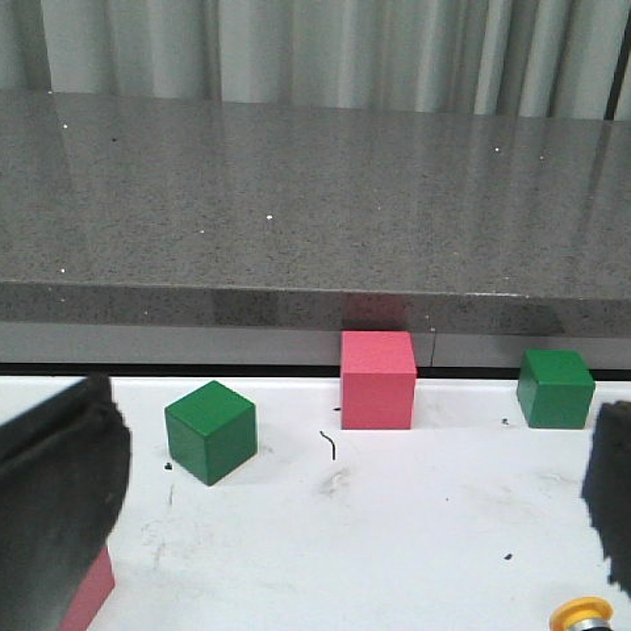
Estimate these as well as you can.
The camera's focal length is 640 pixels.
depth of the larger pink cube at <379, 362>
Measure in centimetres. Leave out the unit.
52

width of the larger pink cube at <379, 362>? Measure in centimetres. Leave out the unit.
6

